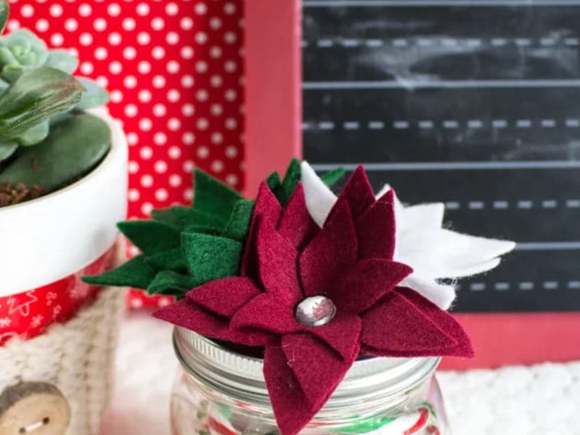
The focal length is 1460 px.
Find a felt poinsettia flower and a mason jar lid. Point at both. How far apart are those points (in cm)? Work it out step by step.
Felt poinsettia flower: at (319, 299), depth ≈ 45.4 cm
Mason jar lid: at (253, 380), depth ≈ 45.0 cm
Gap in the image plane ≈ 3.2 cm
Depth gap = 45.4 − 45.0 = 0.4 cm
Distance = √(gap in the image plane² + depth gap²) = √(3.2² + 0.4²) = 3.2 cm
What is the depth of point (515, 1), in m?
0.603
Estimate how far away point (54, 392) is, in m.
0.493
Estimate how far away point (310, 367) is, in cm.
42.6
